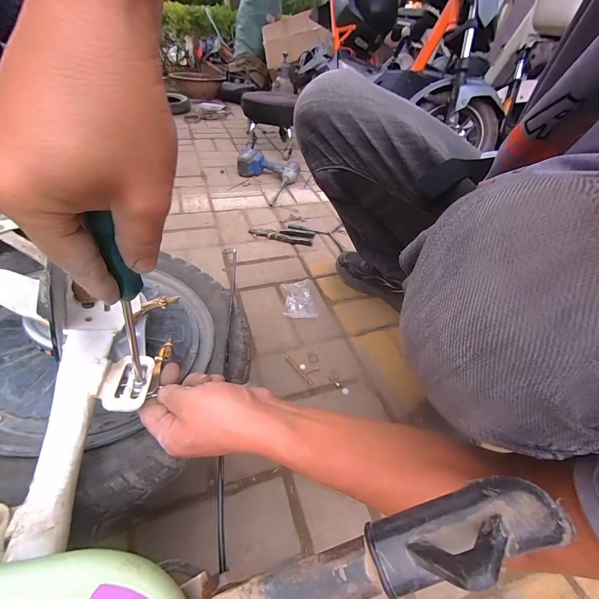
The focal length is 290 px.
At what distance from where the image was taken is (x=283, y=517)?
1.268 feet

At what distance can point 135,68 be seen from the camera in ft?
0.37

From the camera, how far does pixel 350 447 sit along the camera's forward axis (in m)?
0.23

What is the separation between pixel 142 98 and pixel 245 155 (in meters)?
1.13

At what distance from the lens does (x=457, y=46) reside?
1090mm

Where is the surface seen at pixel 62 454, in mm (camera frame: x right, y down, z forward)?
(-180, 117, 217)

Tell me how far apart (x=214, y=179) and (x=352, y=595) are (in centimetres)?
122.9

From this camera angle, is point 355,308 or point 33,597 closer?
point 33,597

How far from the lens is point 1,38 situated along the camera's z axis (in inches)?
49.19

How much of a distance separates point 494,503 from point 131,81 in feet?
0.78

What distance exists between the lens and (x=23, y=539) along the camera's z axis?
19.1cm

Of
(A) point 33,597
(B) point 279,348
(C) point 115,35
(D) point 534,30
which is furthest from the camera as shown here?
(D) point 534,30

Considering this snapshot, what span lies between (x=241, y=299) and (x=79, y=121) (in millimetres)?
565

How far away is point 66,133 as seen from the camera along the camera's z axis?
10.7 cm

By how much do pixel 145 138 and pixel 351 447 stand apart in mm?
240

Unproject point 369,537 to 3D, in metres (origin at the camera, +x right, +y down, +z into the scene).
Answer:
(0.036, 0.123, 0.148)

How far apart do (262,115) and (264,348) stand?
1070mm

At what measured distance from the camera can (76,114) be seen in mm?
107

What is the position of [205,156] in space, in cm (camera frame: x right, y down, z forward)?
(-42.8, -65.2, 130.2)

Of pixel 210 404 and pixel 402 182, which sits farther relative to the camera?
pixel 402 182

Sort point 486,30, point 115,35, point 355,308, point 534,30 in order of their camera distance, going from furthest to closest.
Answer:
point 534,30
point 486,30
point 355,308
point 115,35

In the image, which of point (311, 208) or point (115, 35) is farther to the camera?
point (311, 208)

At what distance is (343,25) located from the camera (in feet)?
4.66
